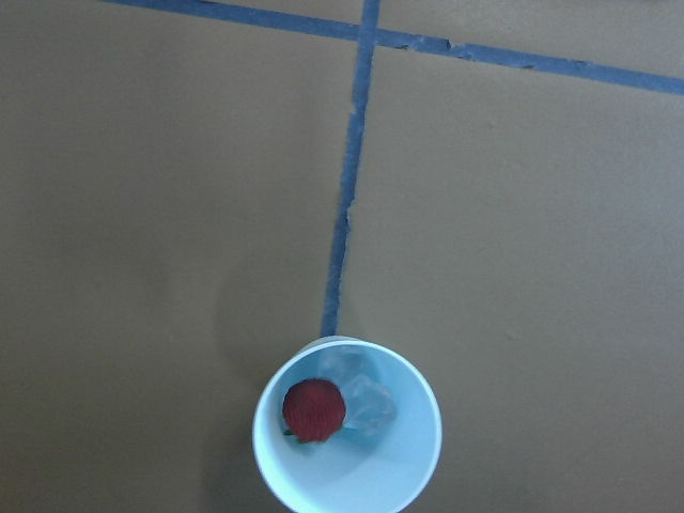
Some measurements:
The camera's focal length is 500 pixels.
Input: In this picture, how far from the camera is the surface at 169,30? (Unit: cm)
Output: 28.2
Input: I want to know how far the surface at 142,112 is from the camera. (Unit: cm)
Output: 28.1
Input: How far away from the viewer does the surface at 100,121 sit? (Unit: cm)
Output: 27.9
